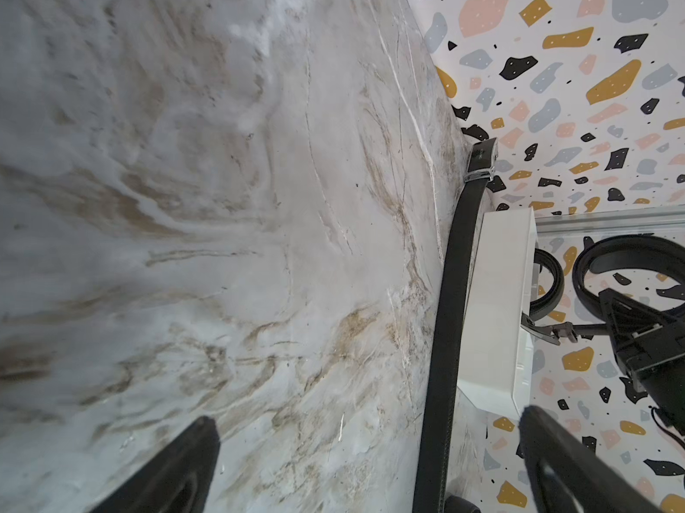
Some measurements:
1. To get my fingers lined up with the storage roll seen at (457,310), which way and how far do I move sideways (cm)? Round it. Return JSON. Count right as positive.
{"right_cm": 12}
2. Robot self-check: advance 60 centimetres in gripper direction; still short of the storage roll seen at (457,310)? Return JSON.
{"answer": false}
